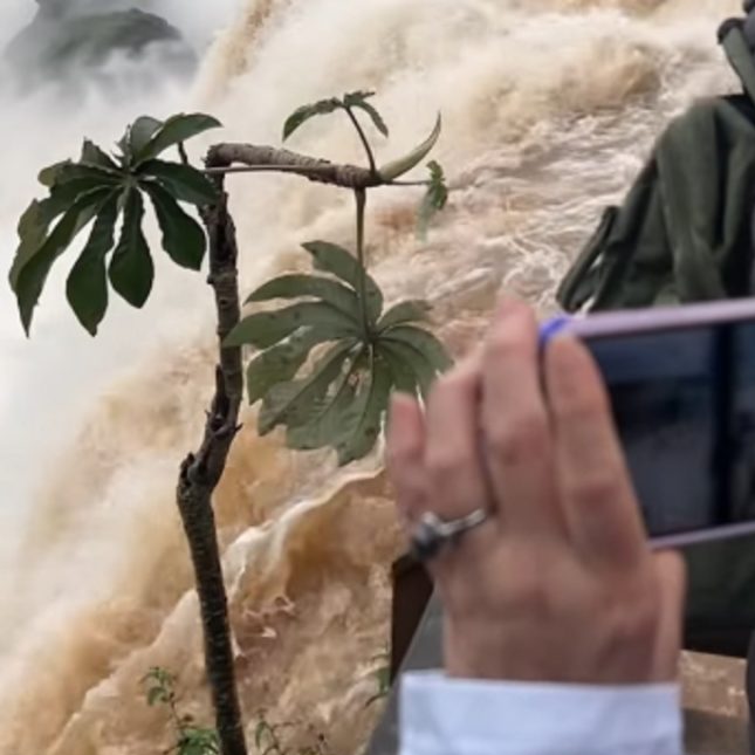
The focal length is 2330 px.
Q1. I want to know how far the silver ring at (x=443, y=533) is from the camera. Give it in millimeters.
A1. Looking through the camera, the silver ring at (x=443, y=533) is about 766 mm away.

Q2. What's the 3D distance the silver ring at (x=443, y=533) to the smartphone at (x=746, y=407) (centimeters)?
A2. Straight-line distance, the silver ring at (x=443, y=533) to the smartphone at (x=746, y=407): 12.3 cm.

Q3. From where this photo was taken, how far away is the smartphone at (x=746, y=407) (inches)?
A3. The distance from the camera to the smartphone at (x=746, y=407) is 32.0 in.

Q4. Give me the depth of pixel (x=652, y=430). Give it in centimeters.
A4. Seen from the camera, pixel (x=652, y=430) lies at a depth of 80.1 cm.

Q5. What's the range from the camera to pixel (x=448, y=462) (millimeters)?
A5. The depth of pixel (x=448, y=462) is 759 mm.

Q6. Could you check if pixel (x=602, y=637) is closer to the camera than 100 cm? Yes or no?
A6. Yes

